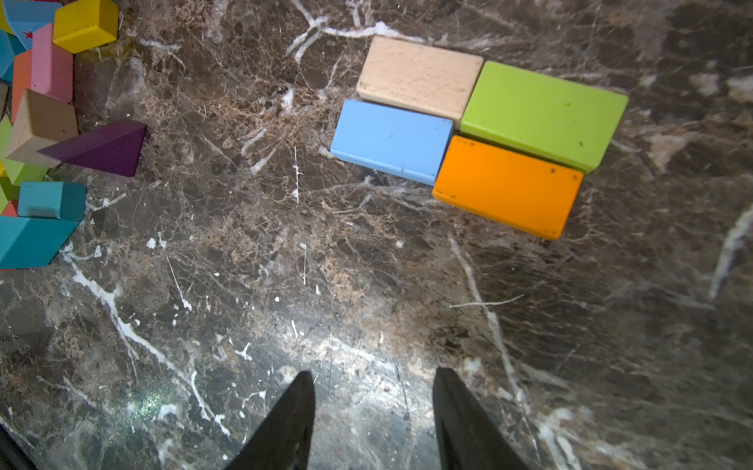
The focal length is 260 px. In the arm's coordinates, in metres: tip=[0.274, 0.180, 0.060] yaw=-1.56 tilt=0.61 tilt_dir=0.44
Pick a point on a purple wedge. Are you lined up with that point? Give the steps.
Purple wedge: pixel (101, 146)
Where the gripper would land, going straight down: (402, 341)
Gap right in the picture ≈ -0.215 m
Gap up in the picture ≈ 0.115 m
Picture right, in the arm's axes = (cos(yaw), sin(yaw)) = (cos(-1.56), sin(-1.56)) = (0.011, -1.000)
Picture up, in the arm's axes = (-sin(yaw), cos(yaw)) = (1.000, 0.011)
Move = gap right · picture right + gap up · picture up = -0.215 · (0.011, -1.000) + 0.115 · (1.000, 0.011) = (0.113, 0.216) m
New position = tip + move = (0.274, 0.180) + (0.113, 0.216) = (0.387, 0.396) m
Distance to move = √(0.113² + 0.216²) = 0.244 m
Lined up (within 0.02 m)? 0.244 ≥ 0.02, so no
